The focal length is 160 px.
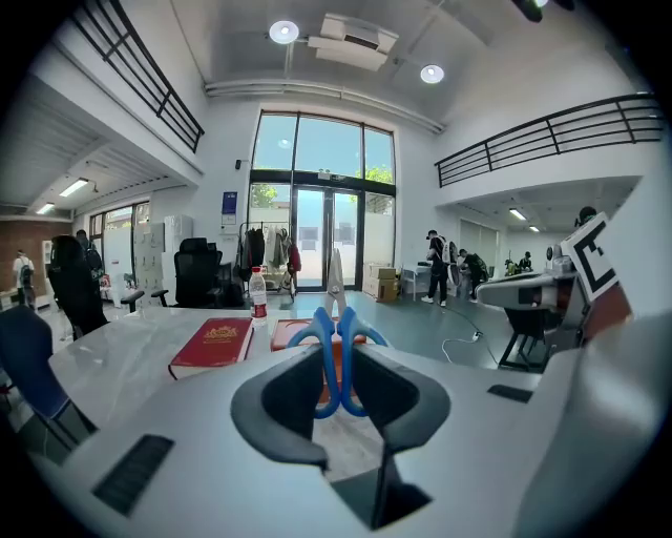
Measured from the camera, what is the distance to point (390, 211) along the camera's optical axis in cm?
389.4

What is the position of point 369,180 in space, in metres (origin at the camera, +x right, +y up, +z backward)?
(0.807, 2.158, -3.593)

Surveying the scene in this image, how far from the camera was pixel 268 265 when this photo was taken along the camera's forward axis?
2.769 meters

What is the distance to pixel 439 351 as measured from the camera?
142.0 cm

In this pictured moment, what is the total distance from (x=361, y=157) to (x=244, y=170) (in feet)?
9.148

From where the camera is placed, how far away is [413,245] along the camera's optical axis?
146.92 inches

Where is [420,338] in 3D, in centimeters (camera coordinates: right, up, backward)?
(103.1, -88.1, -171.4)

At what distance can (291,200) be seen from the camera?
10.633 feet

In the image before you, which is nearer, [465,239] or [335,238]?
[335,238]

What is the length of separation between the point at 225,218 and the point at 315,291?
2470mm

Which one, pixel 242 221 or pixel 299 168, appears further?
pixel 299 168

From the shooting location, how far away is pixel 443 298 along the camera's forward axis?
2.833 meters

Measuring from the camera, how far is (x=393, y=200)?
3.885m

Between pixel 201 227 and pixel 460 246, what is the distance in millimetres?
6799

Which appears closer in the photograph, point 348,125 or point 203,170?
point 203,170

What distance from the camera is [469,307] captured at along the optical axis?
2.579 meters

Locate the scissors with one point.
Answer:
[338, 348]

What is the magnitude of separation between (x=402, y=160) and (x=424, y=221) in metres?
1.708
